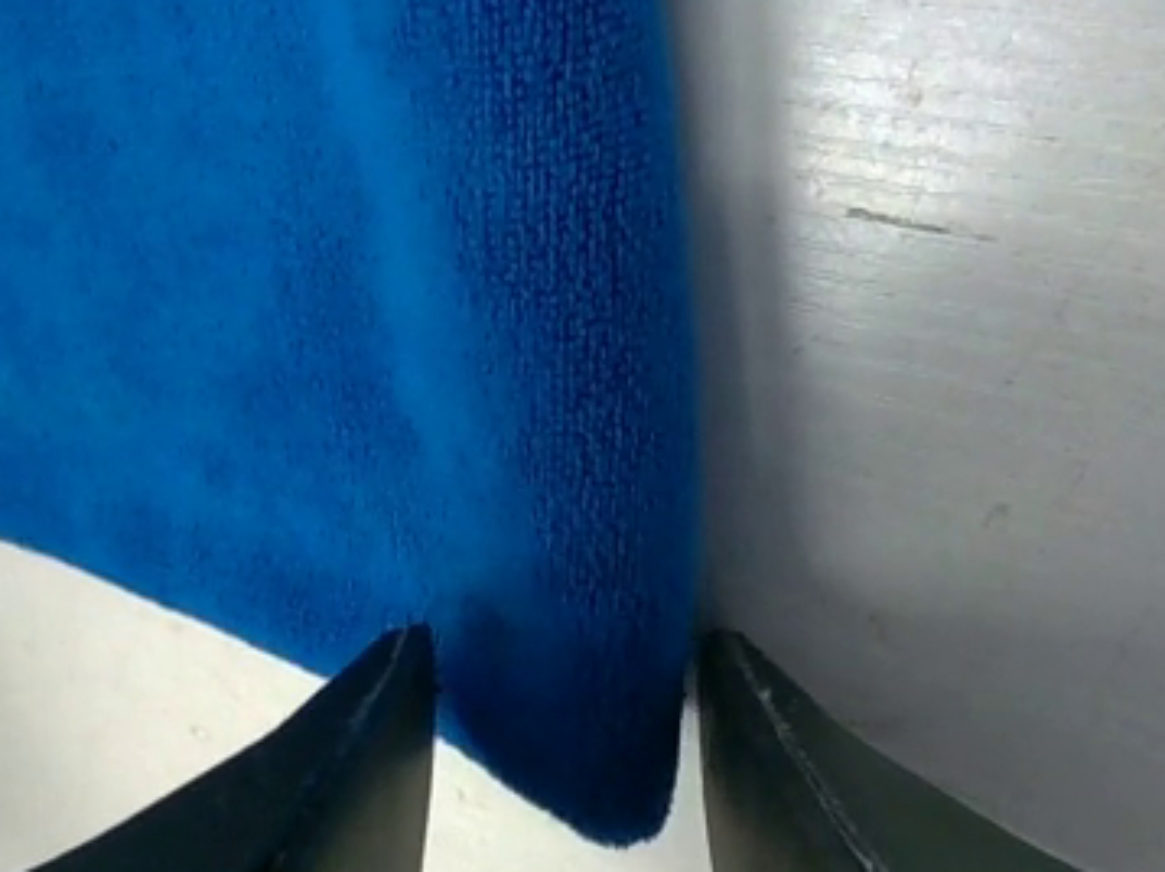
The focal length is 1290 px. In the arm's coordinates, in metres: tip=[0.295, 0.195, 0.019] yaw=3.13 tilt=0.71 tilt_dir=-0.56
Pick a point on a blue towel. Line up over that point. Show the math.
Blue towel: pixel (99, 128)
Going straight down, the gripper lands at: (564, 659)
Error right in the picture ~ -0.076 m
Error up in the picture ~ 0.050 m
Picture right, in the arm's axes = (cos(yaw), sin(yaw)) = (cos(3.13), sin(3.13)) = (-1.000, 0.012)
Picture up, in the arm's axes = (-sin(yaw), cos(yaw)) = (-0.012, -1.000)
Move = error right * picture right + error up * picture up = -0.076 * (-1.000, 0.012) + 0.050 * (-0.012, -1.000) = (0.075, -0.051) m
Target = tip + move = (0.295, 0.195) + (0.075, -0.051) = (0.370, 0.144) m
Length of the move = sqrt(0.075**2 + (-0.051)**2) = 0.091 m
Lined up to begin with (within 0.02 m)? 0.091 >= 0.02, so no
